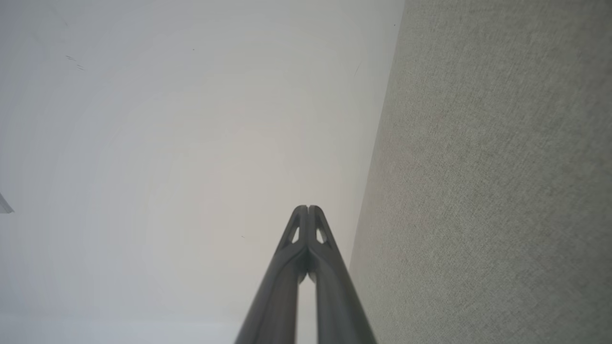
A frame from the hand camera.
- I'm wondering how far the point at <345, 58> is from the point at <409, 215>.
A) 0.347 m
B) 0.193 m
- A) 0.347 m
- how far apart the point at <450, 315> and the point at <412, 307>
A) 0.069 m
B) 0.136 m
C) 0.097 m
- A) 0.069 m
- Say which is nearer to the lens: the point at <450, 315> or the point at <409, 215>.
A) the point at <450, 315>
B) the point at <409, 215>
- A) the point at <450, 315>
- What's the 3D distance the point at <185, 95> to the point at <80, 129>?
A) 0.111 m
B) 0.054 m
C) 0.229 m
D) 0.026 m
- C) 0.229 m
